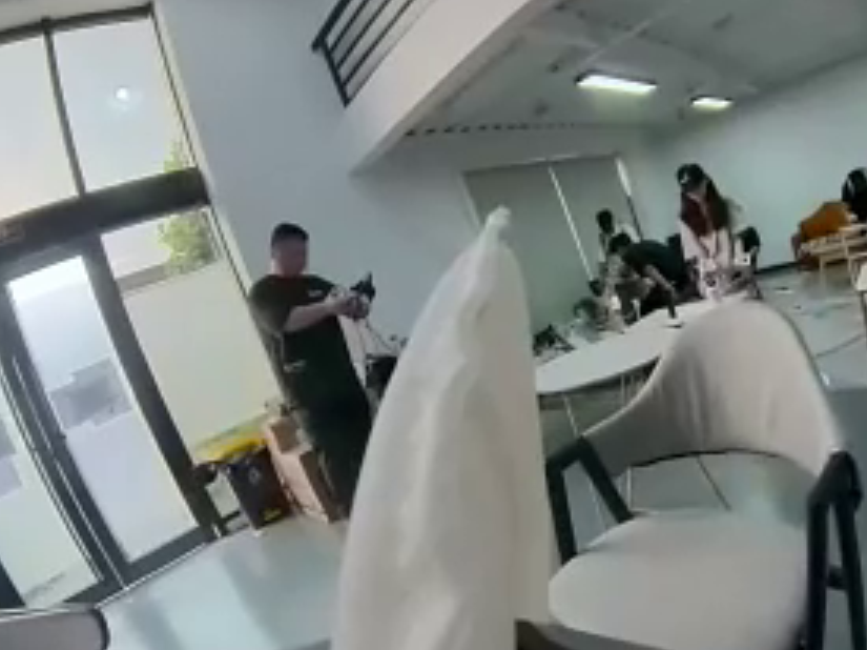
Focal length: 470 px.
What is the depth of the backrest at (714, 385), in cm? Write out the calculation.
Actual size ≈ 27.1 cm
Edge pixels: (713, 448), (716, 302)
Apparent size = √((716 - 713)² + (448 - 302)²) = 146 px
Distance = focal length × actual size / apparent size = 470 × 27.1 / 146 = 87.2 cm
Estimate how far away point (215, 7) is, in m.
3.072
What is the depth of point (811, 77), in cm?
446.7
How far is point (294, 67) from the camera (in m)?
3.509
